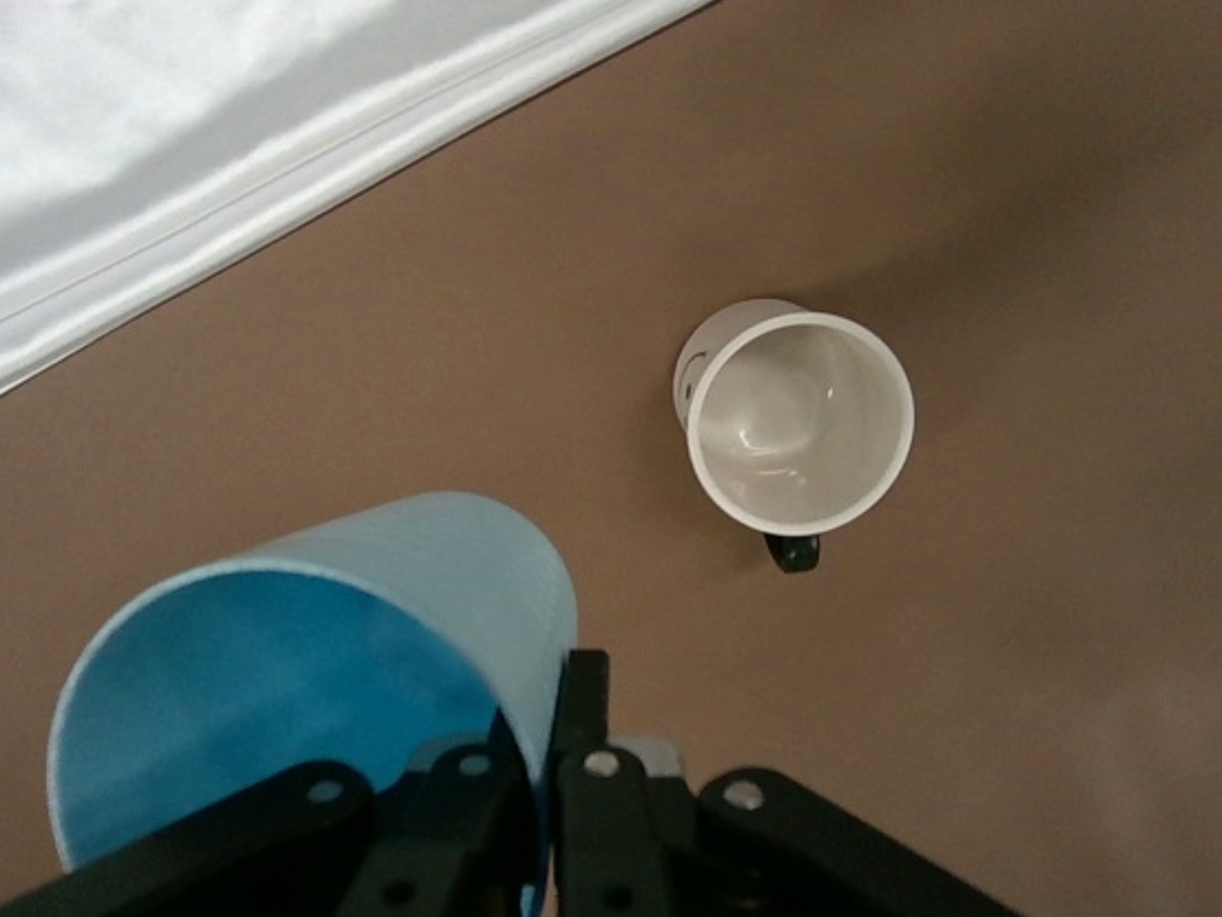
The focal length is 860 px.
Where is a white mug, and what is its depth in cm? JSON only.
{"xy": [800, 426], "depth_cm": 43.5}
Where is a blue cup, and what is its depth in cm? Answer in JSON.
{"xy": [297, 701], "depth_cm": 17.3}
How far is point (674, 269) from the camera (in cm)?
41.9
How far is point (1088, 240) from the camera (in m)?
0.427
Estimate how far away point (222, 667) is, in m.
0.158
